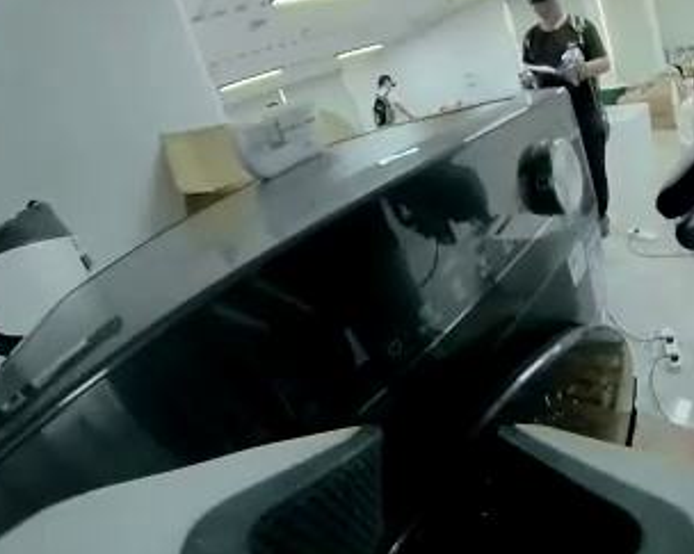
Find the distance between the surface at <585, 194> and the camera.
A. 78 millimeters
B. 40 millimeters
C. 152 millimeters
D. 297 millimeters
D
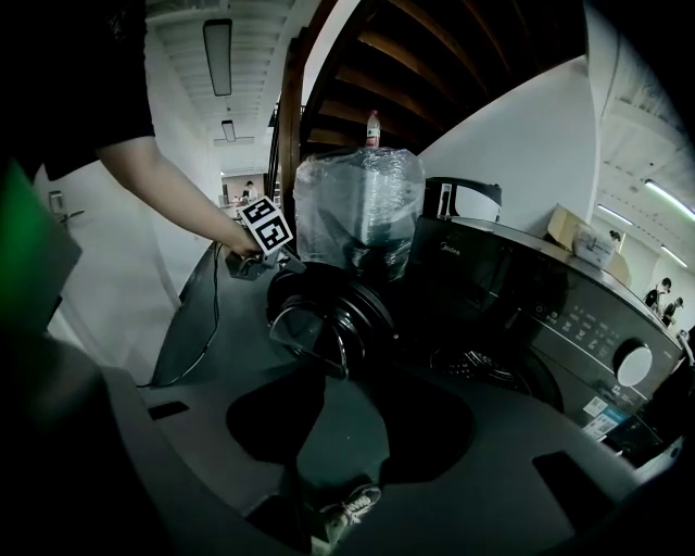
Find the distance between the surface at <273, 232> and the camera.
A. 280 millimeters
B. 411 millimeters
A
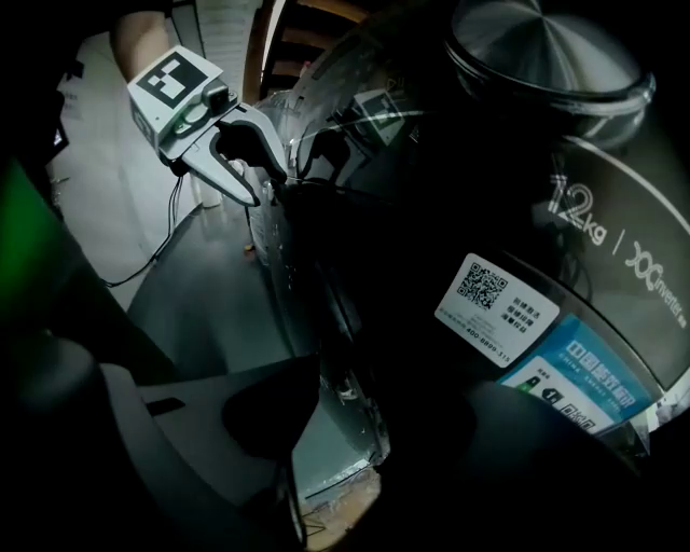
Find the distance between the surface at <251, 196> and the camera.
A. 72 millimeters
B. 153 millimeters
B
